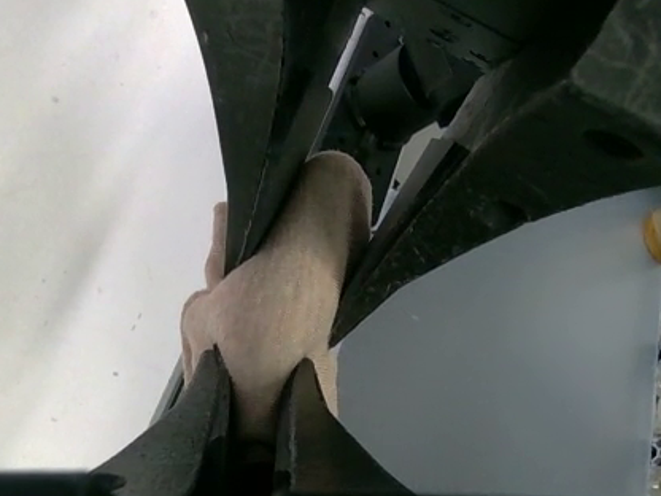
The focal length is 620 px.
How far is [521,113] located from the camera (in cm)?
7.7

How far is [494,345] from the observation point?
1.799ft

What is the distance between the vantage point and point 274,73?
0.328 feet

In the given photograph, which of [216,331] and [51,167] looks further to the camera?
[51,167]

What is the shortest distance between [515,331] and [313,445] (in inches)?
20.22

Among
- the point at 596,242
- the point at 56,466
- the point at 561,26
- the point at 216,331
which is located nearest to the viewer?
the point at 561,26

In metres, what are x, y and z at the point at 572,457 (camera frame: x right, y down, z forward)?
(0.225, 0.195, 0.576)

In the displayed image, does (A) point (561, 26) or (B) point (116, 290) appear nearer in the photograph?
(A) point (561, 26)

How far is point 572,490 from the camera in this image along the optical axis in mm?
564

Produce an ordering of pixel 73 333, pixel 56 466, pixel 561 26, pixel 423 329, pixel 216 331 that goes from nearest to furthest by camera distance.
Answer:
pixel 561 26
pixel 216 331
pixel 56 466
pixel 73 333
pixel 423 329

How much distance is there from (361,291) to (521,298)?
484 millimetres

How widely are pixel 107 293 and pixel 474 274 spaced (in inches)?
12.89

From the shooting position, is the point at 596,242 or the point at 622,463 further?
the point at 596,242

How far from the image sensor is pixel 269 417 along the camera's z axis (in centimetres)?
10.1

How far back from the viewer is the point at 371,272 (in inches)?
5.29

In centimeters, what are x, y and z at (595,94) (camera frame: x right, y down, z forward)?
(2.7, -1.6, 6.6)

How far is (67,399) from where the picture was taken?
32.2 cm

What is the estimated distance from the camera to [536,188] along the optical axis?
92 millimetres

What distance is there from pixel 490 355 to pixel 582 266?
19.5 cm

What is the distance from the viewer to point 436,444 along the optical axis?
474 mm

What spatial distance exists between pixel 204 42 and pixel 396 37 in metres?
0.474

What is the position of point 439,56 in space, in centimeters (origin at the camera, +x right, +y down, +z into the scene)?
(6.9, -12.2, 41.4)
